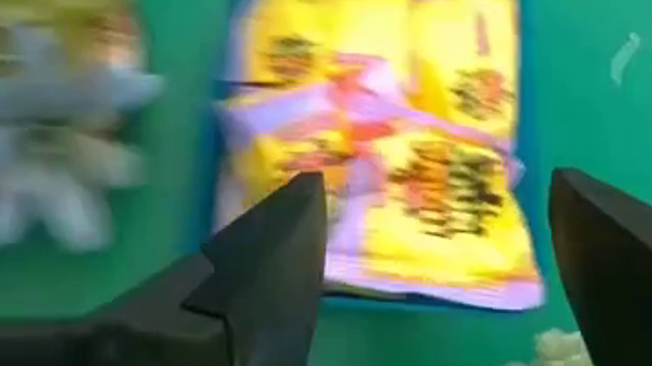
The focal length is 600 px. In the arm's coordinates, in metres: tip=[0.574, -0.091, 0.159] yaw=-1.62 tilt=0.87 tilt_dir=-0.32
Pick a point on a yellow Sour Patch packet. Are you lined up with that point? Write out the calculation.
Yellow Sour Patch packet: at (462, 13)
Where the gripper would land if lowered straight down: (285, 311)
Offset right in the picture ≈ 0.061 m
Offset up in the picture ≈ 0.123 m
Picture right, in the arm's axes = (cos(yaw), sin(yaw)) = (cos(-1.62), sin(-1.62)) = (-0.049, -0.999)
Picture up, in the arm's axes = (-sin(yaw), cos(yaw)) = (0.999, -0.049)
Move = offset right · picture right + offset up · picture up = 0.061 · (-0.049, -0.999) + 0.123 · (0.999, -0.049) = (0.120, -0.067) m
Target = tip + move = (0.574, -0.091) + (0.120, -0.067) = (0.694, -0.158) m
Length of the move = √(0.120² + (-0.067)²) = 0.137 m
Lined up (within 0.02 m)? 0.137 ≥ 0.02, so no
